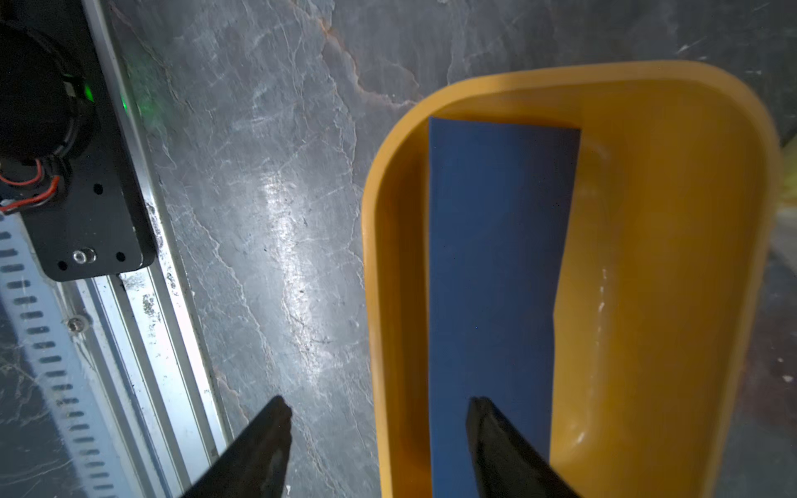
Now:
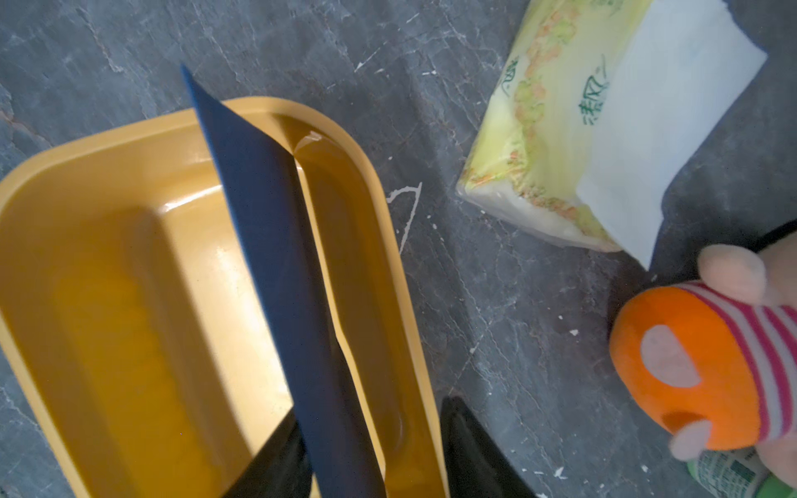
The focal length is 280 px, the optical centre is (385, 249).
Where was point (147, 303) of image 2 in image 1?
[402, 242]
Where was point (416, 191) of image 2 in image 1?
hidden
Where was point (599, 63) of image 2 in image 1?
out of view
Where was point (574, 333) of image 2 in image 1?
[787, 379]
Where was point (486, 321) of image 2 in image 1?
hidden
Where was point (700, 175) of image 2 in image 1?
out of view
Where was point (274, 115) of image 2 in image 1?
[721, 86]
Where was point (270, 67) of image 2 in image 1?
[592, 30]
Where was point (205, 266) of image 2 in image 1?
hidden
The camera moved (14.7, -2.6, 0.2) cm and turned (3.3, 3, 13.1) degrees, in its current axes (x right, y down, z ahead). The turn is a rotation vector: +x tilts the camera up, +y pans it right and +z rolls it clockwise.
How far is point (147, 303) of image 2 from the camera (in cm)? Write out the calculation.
Match in image 1: (402, 242)
Lens distortion: small
Without the rotation = (402, 242) rotated by (-3.3, -3, -13.1) degrees = (387, 256)
Disparity in x = 387 - 147 = 240 px
Pixels from centre = 387 - 385 = 2 px
Depth = (focal length * move right - pixels from centre * move ahead) / disparity = (280 * 14.7 - 2 * 0.2) / 240 = (4116 - 0.4) / 240 = 4115.6 / 240 = 17.1 cm
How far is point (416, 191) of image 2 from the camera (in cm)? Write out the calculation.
Match in image 1: hidden, so can't triangulate
Estimated depth: about 18.2 cm
